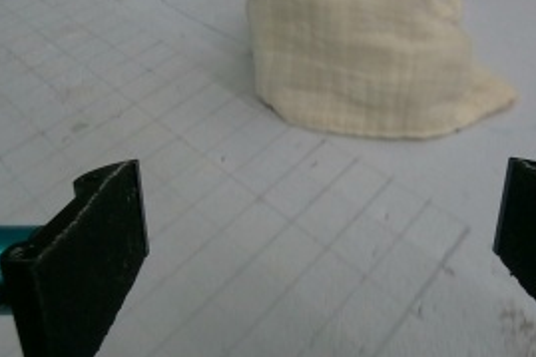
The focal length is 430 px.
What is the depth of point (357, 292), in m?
0.17
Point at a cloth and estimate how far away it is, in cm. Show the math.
Position in the image: (365, 36)
Opposite edges: (250, 32), (465, 32)
Apparent size = 465 - 250 = 215 px
Real size ≈ 10.9 cm
Depth = focal length * real size / apparent size = 430 * 10.9 / 215 = 21.8 cm
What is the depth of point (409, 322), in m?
0.16
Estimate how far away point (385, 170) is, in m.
0.20
